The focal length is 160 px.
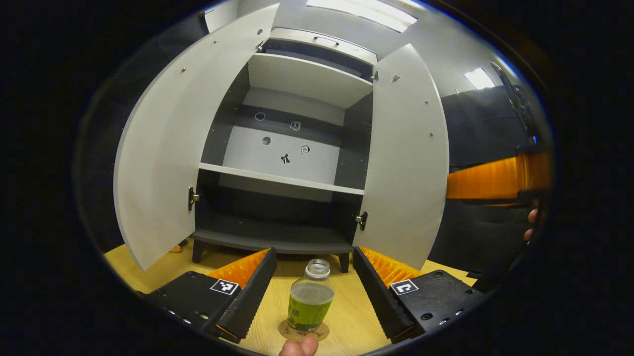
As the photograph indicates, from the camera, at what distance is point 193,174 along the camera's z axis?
0.888ft

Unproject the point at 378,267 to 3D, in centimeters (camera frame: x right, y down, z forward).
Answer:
(4.9, 7.8, 10.0)

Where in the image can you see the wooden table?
[148, 267]

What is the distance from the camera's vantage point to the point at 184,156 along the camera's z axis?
0.217 metres

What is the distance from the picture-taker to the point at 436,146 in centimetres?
23.8

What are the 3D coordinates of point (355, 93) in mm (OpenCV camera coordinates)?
(160, -405, 548)

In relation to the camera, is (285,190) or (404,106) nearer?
(404,106)

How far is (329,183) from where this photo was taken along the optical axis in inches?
27.32

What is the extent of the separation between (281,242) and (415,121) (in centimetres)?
49.4

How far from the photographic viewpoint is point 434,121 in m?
0.240

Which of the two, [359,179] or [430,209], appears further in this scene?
[359,179]

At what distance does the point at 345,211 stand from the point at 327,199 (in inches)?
5.89

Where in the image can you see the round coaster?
(297, 335)

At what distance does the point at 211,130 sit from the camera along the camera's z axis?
31.9 cm

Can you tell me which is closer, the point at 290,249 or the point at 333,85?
the point at 290,249

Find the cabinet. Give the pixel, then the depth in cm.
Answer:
[292, 162], 64.0 cm

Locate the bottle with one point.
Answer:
(309, 302)

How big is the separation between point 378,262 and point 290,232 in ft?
1.424

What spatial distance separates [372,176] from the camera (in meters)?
0.431

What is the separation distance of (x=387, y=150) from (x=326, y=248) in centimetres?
34.7

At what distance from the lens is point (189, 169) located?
0.246m

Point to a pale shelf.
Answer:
(282, 179)
